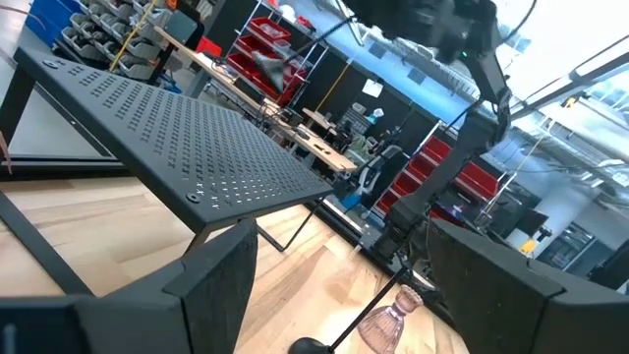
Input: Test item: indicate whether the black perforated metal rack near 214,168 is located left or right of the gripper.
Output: Left, I think.
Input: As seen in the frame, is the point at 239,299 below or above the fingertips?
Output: In the frame, the point at 239,299 is below the fingertips.
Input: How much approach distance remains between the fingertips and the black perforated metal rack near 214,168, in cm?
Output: About 17.5 centimeters, forward only.
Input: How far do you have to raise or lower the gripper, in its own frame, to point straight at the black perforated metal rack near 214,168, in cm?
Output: It's 3.2 centimeters down.
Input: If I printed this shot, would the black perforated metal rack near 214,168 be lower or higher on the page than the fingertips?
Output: The black perforated metal rack near 214,168 is higher in the shot.
